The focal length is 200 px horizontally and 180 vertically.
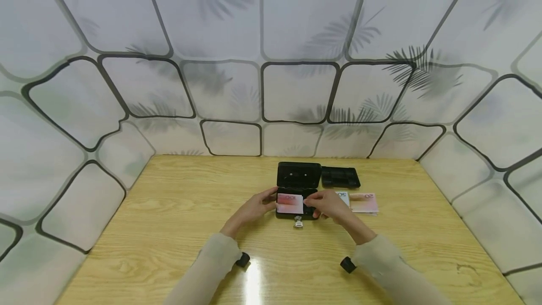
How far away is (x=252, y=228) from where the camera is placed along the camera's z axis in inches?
21.59

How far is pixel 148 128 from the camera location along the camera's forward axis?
0.638m

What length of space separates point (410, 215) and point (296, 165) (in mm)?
364

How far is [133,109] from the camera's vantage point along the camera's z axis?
1.891 ft

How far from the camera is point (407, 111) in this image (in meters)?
0.604

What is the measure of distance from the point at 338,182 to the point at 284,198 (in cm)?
18.9

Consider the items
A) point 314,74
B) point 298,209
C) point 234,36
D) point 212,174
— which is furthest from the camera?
point 212,174

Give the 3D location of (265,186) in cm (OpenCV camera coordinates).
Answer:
(-1.7, 12.7, 67.0)

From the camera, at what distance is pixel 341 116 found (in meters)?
0.601

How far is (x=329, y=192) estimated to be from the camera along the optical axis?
0.519 meters

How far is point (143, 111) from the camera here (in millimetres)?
586

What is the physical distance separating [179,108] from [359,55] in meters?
0.497

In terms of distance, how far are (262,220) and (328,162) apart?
32.7 centimetres

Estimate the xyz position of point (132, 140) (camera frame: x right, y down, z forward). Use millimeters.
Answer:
(-422, -41, 624)

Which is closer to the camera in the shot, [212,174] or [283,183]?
[283,183]

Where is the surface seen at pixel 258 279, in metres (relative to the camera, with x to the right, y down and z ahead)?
(-0.027, 0.317, 0.455)

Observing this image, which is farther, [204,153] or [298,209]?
[204,153]

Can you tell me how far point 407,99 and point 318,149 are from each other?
11.88 inches

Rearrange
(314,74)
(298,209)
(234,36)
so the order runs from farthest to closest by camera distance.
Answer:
(298,209), (314,74), (234,36)

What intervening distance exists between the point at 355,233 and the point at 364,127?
1.205ft

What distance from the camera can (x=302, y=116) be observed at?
0.596 metres

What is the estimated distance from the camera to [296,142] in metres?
0.688

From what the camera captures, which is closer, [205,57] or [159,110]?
[205,57]
